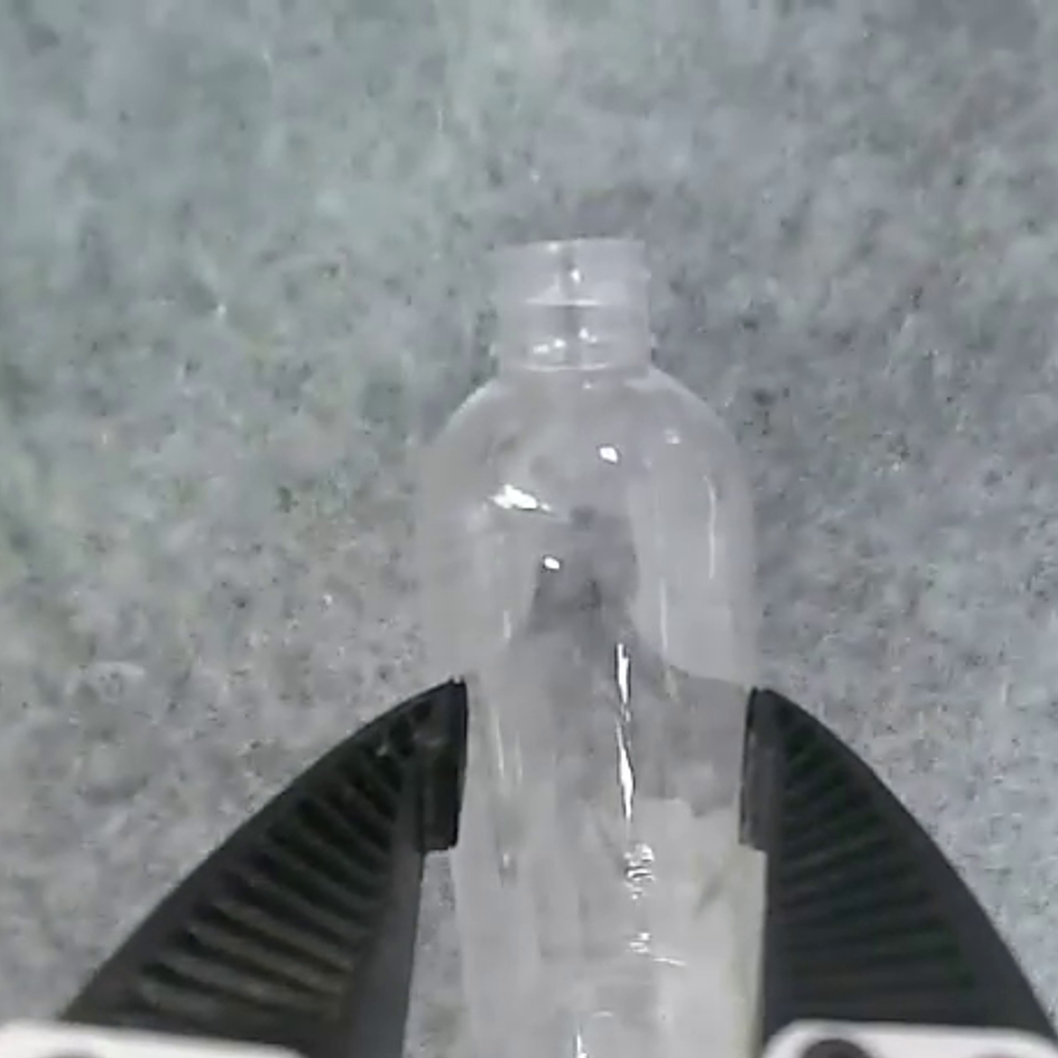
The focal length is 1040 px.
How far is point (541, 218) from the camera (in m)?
0.14
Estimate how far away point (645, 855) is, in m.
0.15
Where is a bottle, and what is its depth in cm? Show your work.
Pixel: (585, 502)
Edges: (468, 680), (752, 671)
Size in pixels = sqrt((752 - 468)^2 + (680 - 671)^2) = 284 px
True size: about 4.1 cm
Depth = focal length * true size / size in pixels = 1040 * 4.1 / 284 = 15.0 cm
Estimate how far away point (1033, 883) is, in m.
0.17
